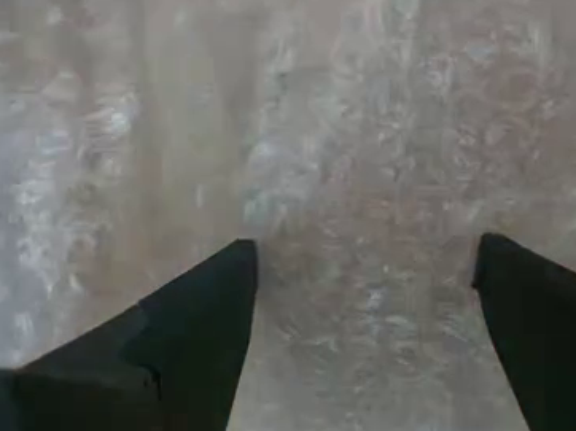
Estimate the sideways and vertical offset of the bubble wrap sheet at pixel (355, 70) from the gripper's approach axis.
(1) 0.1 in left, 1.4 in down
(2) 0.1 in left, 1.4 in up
2
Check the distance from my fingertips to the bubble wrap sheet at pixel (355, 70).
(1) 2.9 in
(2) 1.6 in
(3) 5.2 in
2
